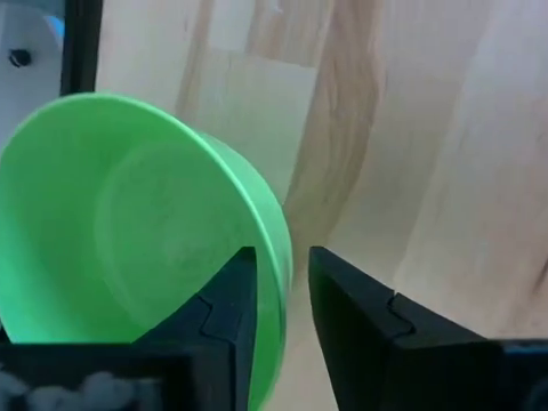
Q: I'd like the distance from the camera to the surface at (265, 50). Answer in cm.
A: around 13.1 cm
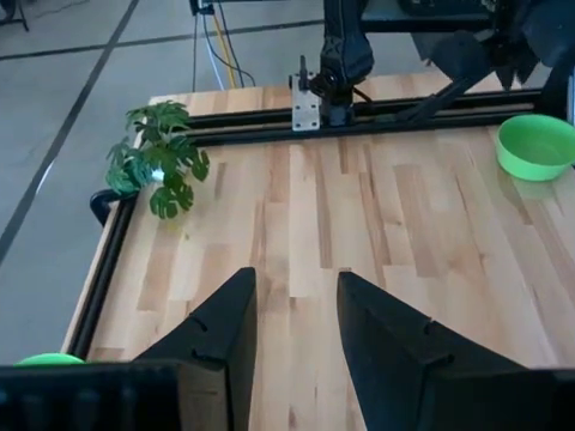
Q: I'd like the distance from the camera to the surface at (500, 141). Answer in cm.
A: around 62.0 cm
